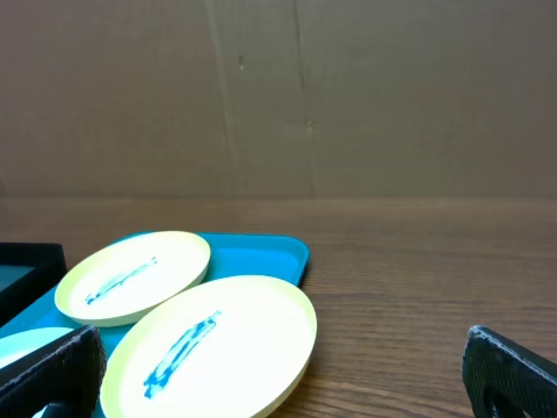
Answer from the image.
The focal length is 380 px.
nearer of the surface at (393, 59) and the surface at (192, 177) ... the surface at (393, 59)
the surface at (434, 204) vs the surface at (469, 381) nearer camera ... the surface at (469, 381)
depth of the surface at (280, 355) ... 0.314 m
the surface at (435, 273) vs the surface at (389, 125) farther ... the surface at (389, 125)
